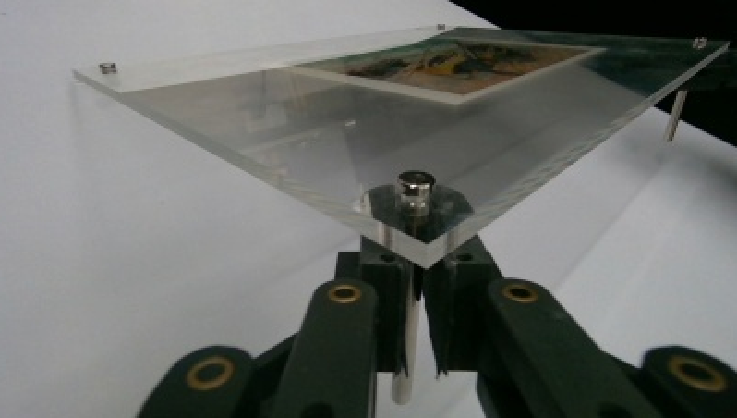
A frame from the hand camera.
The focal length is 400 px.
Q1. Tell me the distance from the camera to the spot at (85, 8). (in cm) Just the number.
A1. 28.6

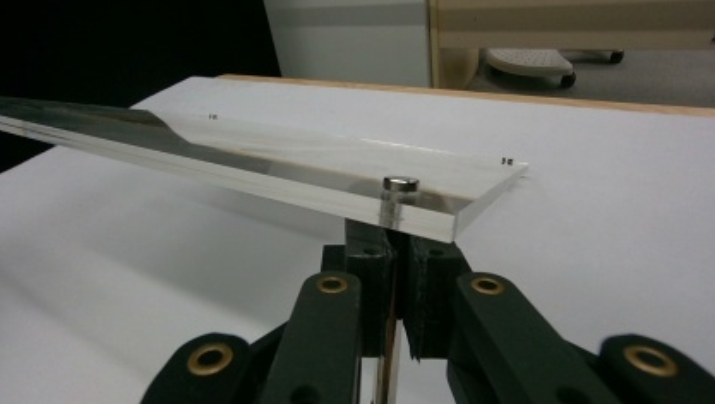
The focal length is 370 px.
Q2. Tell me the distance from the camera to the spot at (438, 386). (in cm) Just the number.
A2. 17.5

